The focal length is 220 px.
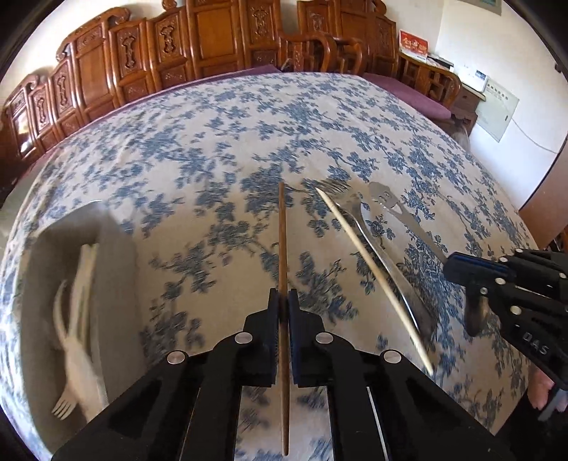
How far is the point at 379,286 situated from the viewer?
0.15m

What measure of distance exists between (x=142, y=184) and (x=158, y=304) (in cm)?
15.6

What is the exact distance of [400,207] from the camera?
0.659ft

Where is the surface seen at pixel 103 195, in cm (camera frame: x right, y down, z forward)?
(-23.4, -6.0, 20.8)

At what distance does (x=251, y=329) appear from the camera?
3.49 inches

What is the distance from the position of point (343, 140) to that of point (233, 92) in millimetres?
281

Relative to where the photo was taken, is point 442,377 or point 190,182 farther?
point 190,182

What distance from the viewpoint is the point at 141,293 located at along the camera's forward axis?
0.479 ft

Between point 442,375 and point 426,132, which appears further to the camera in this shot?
point 426,132

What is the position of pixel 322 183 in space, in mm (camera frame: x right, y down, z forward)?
(39, -59, 213)

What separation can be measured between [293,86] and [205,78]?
2.455 feet

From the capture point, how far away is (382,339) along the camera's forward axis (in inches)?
5.22

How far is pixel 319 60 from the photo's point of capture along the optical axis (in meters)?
0.60

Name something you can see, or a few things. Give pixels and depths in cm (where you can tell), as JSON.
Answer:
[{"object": "blue-flowered tablecloth", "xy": [199, 149], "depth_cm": 24.7}, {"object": "pale chopstick", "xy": [375, 267], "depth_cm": 16.0}, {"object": "dark brown chopstick", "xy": [282, 244], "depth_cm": 15.5}, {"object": "white plastic fork", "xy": [65, 402]}, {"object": "grey tray", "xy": [117, 283], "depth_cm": 11.8}]

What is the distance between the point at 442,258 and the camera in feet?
0.55

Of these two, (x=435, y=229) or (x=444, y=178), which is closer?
(x=435, y=229)

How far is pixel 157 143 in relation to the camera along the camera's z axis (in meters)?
0.27

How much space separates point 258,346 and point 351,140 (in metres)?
0.28
